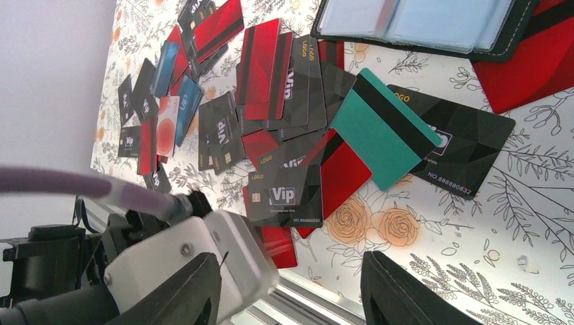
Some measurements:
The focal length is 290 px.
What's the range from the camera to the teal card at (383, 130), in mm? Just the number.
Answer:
216
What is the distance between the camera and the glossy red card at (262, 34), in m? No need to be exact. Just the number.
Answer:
0.31
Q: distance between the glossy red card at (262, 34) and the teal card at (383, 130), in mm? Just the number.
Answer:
175
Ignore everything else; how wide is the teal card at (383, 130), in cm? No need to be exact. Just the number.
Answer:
5
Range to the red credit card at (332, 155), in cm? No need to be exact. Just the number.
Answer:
24
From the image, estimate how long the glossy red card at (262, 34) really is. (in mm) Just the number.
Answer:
86
